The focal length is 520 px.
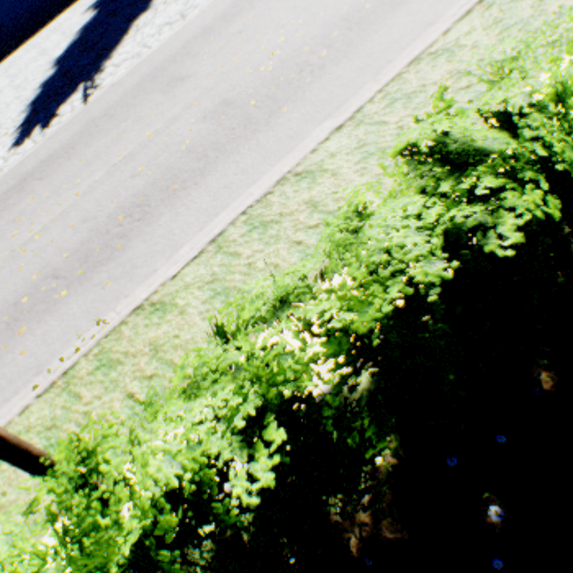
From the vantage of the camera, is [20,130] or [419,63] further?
[20,130]

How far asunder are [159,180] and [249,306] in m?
6.19

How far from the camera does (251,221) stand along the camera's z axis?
23.2 ft

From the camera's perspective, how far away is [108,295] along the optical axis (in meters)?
7.86

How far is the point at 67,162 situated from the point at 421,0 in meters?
8.43

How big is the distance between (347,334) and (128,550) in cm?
174

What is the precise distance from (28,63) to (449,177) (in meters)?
23.7

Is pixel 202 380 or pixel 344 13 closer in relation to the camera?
pixel 202 380

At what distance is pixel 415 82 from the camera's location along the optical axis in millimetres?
7186

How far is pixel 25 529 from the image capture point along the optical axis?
363 cm

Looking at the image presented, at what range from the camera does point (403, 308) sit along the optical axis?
3331 mm

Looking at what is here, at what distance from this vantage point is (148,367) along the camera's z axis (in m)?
6.38

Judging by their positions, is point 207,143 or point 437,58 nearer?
point 437,58

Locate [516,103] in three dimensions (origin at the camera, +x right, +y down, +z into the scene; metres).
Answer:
(1.61, -1.30, 3.69)

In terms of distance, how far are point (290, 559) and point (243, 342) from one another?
5.30ft

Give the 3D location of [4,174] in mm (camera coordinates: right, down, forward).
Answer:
(-7799, -3099, 13612)

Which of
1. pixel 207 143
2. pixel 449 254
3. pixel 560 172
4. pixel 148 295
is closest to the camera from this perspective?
pixel 449 254

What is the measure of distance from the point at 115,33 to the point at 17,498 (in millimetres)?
16233

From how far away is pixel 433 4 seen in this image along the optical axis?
840 cm

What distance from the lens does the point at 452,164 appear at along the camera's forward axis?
3699mm

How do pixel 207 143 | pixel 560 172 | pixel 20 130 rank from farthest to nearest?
pixel 20 130 → pixel 207 143 → pixel 560 172

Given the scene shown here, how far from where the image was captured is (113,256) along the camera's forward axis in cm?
845

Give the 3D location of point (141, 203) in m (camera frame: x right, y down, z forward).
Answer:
(-2.58, -1.49, 9.03)
